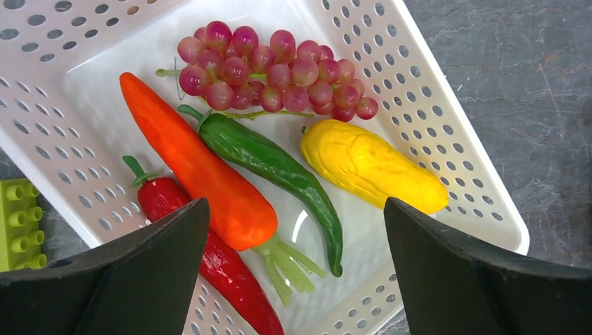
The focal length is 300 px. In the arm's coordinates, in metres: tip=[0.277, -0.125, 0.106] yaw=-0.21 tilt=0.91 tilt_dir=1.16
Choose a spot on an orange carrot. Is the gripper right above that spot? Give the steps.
Orange carrot: pixel (243, 221)
Going straight down, the gripper lands at: (268, 192)
Gap right in the picture ≈ -0.022 m
Gap up in the picture ≈ -0.016 m
Picture right, in the arm's axes = (cos(yaw), sin(yaw)) = (cos(-0.21), sin(-0.21)) = (0.978, -0.208)
Picture up, in the arm's axes = (-sin(yaw), cos(yaw)) = (0.208, 0.978)
Move = gap right × picture right + gap up × picture up = -0.022 × (0.978, -0.208) + (-0.016) × (0.208, 0.978) = (-0.025, -0.011) m
Goal = tip + move = (0.277, -0.125) + (-0.025, -0.011) = (0.252, -0.136) m
Distance to move = √((-0.025)² + (-0.011)²) = 0.027 m
Lined up (within 0.02 m)? 0.027 ≥ 0.02, so no
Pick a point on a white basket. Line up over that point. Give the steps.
White basket: pixel (83, 41)
Going straight down, the gripper lands at: (268, 192)
Gap right in the picture ≈ -0.119 m
Gap up in the picture ≈ 0.099 m
Picture right, in the arm's axes = (cos(yaw), sin(yaw)) = (cos(-0.21), sin(-0.21)) = (0.978, -0.208)
Picture up, in the arm's axes = (-sin(yaw), cos(yaw)) = (0.208, 0.978)
Move = gap right × picture right + gap up × picture up = -0.119 × (0.978, -0.208) + 0.099 × (0.208, 0.978) = (-0.096, 0.122) m
Goal = tip + move = (0.277, -0.125) + (-0.096, 0.122) = (0.181, -0.003) m
Distance to move = √((-0.096)² + 0.122²) = 0.155 m
Lined up already (within 0.02 m)? 0.155 ≥ 0.02, so no
